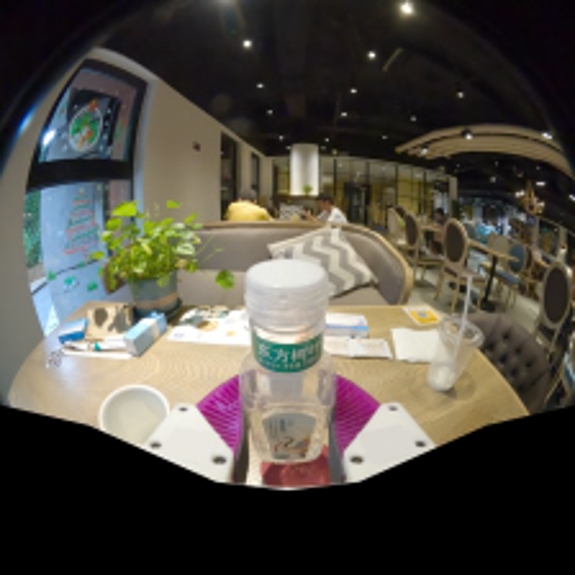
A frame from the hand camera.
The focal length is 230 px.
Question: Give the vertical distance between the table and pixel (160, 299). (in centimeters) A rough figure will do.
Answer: 6 centimeters

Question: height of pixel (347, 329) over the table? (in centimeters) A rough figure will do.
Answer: 2 centimeters

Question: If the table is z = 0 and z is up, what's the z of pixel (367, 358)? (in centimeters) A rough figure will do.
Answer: 0 centimeters

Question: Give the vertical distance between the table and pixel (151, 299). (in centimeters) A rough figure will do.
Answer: 7 centimeters

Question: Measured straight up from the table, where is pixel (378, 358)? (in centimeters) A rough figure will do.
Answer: 0 centimeters

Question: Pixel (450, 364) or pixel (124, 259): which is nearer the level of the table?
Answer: pixel (450, 364)

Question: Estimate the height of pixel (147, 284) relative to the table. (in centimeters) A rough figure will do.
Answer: 11 centimeters

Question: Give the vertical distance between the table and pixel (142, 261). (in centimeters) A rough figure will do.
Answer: 16 centimeters

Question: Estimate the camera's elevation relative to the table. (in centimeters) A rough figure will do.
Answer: 26 centimeters

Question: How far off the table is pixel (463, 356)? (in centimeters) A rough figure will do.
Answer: 8 centimeters

